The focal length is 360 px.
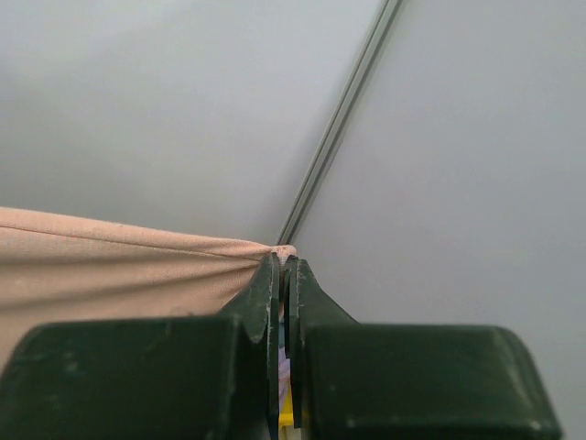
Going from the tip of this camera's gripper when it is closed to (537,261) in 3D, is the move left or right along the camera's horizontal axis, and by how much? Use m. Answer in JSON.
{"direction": "right", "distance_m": 0.240}

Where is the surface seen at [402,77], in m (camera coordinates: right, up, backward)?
(0.178, 0.234, -0.588)

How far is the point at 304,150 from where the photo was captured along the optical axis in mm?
787

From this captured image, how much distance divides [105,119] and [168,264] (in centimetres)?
61.6

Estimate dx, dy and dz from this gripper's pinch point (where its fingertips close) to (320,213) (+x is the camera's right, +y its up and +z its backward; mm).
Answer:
(59, 33, -648)

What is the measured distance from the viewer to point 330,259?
2.344 ft

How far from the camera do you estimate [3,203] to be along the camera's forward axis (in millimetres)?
727

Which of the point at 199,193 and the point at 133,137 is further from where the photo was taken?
the point at 199,193

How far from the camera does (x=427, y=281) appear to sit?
46.6cm

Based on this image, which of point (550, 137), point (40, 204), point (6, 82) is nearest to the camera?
point (550, 137)

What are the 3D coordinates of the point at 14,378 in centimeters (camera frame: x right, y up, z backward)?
(-2.4, -1.4, -3.1)

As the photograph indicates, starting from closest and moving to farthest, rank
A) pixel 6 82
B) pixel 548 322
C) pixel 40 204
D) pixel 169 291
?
pixel 169 291 → pixel 548 322 → pixel 6 82 → pixel 40 204

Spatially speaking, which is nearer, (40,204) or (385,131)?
(385,131)

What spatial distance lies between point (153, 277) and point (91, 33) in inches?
23.10

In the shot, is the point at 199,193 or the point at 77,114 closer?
the point at 77,114

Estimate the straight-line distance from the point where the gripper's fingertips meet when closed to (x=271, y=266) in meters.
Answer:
0.03

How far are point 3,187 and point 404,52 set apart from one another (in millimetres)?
801

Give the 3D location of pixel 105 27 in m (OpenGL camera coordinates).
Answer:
(-0.305, 0.310, -0.573)

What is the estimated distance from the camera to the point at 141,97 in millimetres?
651

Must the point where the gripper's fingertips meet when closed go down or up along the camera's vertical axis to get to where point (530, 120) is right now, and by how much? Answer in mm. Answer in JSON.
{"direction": "up", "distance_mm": 123}

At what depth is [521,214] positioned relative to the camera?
14.54 inches

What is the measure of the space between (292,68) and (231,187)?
11.37 inches

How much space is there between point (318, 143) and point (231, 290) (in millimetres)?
651

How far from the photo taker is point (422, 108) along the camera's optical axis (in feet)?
1.74

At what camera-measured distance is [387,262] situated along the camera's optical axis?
1.794 ft

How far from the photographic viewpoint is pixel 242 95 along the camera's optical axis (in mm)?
685

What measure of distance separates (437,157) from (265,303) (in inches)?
18.02
